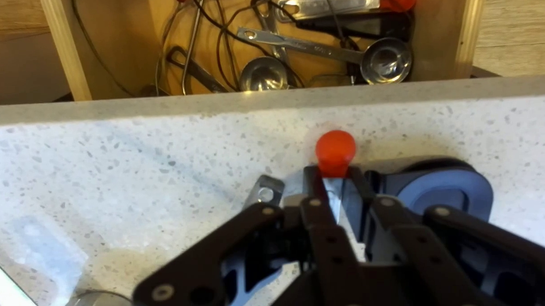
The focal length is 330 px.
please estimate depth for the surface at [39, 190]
Approx. 0.175 m.
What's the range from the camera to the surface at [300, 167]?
Approx. 0.171 m.
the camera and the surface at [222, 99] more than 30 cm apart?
No.
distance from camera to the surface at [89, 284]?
Approx. 0.208 m.
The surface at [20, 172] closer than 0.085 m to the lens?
No.
